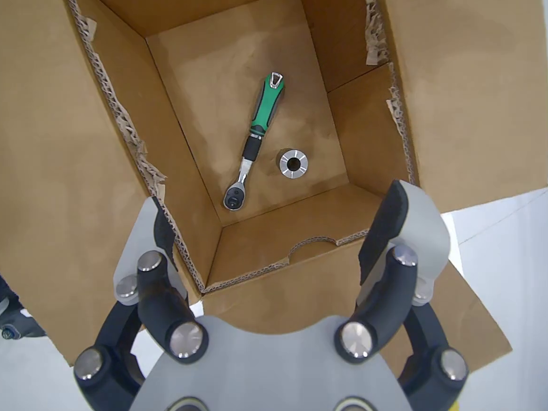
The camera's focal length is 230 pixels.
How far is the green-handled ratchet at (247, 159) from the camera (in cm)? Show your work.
Actual size ≈ 20.3 cm
Opposite edges: (230, 210), (278, 72)
Size in pixels = sqrt((278 - 230)^2 + (210 - 72)^2) = 146 px
Distance = focal length * actual size / size in pixels = 230 * 20.3 / 146 = 32.0 cm
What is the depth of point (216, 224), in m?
0.33
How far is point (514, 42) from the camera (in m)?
0.17
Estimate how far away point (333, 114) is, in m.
0.34
